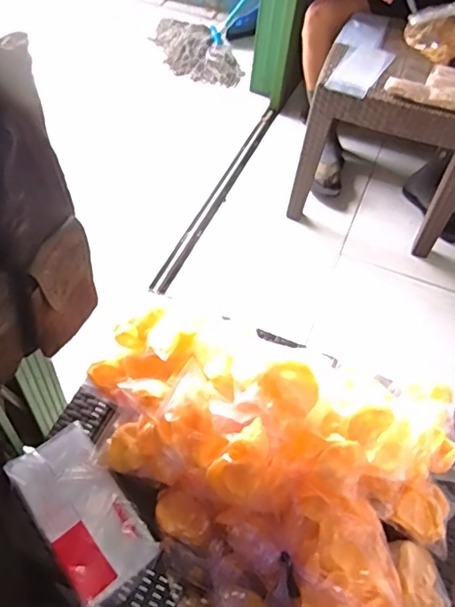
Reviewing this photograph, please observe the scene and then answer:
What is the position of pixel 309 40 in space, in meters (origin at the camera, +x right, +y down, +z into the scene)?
(0.238, -0.764, 1.570)

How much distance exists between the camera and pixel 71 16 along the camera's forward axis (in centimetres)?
234.6

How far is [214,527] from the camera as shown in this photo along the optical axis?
627 millimetres

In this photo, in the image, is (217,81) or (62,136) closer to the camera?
(62,136)

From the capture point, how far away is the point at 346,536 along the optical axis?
54.5 cm

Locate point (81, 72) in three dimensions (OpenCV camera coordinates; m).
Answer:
(-0.596, -0.939, 2.131)

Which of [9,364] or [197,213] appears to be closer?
[9,364]

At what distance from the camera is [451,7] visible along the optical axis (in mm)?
1346

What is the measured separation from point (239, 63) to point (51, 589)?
6.701 feet

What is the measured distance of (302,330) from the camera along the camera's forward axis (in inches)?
53.70

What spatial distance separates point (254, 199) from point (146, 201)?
34.4 centimetres

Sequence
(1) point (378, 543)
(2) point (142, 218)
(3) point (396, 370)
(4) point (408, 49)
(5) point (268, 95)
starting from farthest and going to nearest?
1. (5) point (268, 95)
2. (2) point (142, 218)
3. (4) point (408, 49)
4. (3) point (396, 370)
5. (1) point (378, 543)

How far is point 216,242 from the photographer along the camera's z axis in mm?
1558

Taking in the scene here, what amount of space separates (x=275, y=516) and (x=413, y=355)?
84.4cm

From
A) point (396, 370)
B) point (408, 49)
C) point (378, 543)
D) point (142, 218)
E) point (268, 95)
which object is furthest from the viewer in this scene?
point (268, 95)

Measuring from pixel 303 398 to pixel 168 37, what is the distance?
201.8 cm

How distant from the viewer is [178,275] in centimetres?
146.1

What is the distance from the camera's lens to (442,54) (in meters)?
1.39

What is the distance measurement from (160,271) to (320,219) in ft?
1.80

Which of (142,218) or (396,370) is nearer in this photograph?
(396,370)

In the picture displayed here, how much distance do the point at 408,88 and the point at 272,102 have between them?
0.70 metres

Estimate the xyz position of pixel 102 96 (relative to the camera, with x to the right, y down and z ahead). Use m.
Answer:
(-0.486, -0.801, 2.033)

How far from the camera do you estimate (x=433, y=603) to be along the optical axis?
586mm
